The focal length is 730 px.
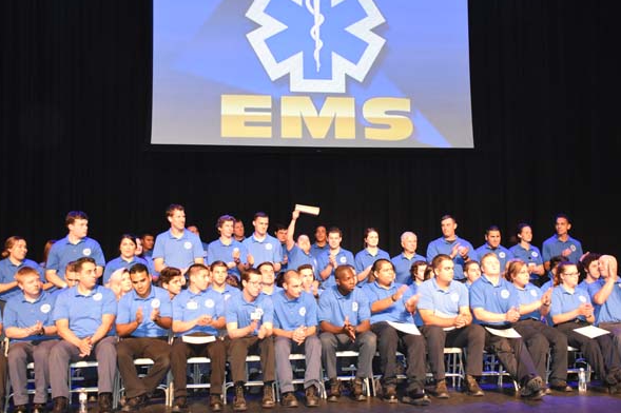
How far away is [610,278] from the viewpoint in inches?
235

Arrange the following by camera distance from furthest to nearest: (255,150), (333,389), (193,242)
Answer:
1. (255,150)
2. (193,242)
3. (333,389)

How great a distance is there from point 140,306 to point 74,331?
0.51 metres

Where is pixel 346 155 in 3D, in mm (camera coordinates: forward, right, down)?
(8711, 426, -606)

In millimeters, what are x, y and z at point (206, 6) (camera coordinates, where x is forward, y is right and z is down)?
(8470, -1188, -2279)

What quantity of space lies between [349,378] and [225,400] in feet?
3.15

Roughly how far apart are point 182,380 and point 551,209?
18.9 ft

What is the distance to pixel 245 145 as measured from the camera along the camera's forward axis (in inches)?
326

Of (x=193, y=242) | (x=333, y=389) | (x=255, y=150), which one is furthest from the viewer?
(x=255, y=150)

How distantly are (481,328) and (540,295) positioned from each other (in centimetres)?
80

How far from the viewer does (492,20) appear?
9.19 metres

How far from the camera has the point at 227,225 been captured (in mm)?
7027

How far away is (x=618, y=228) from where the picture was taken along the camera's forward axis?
9.43m

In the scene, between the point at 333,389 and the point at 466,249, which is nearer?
the point at 333,389

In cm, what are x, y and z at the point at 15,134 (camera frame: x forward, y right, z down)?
(828, -326, -80)

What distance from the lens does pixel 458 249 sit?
7.35m

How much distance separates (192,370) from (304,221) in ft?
9.25

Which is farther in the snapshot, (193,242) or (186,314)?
(193,242)

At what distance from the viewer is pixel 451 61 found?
888 cm

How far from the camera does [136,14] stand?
8532 millimetres

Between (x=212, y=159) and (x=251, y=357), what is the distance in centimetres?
360

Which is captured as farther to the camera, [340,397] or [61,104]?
[61,104]

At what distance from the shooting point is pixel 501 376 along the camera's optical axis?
5962 millimetres
